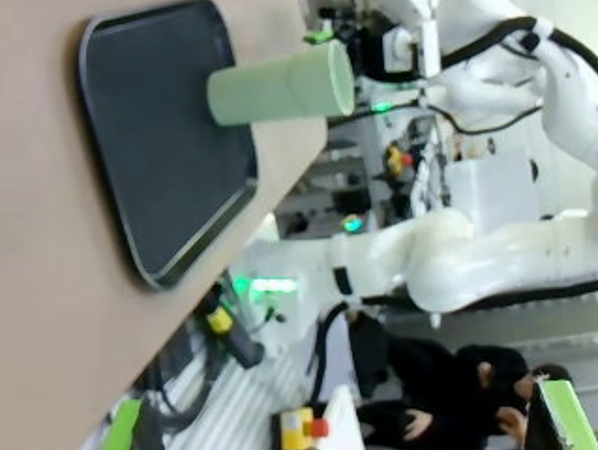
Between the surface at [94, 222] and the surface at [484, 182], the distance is 232.9 cm.
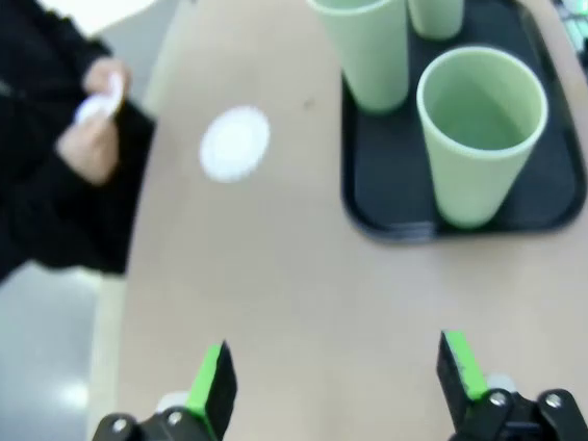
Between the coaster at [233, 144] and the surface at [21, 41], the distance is 45.5 cm.
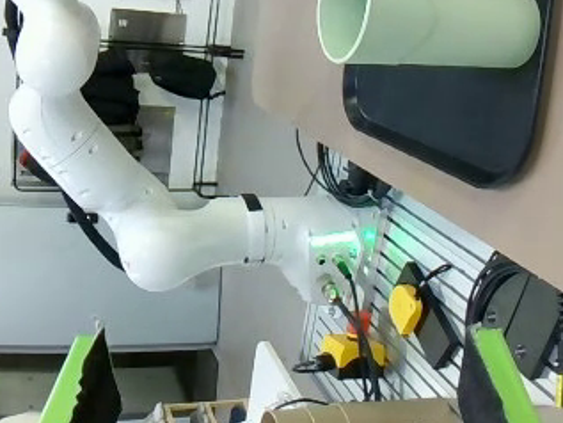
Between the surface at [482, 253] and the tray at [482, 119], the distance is 26.8 cm.
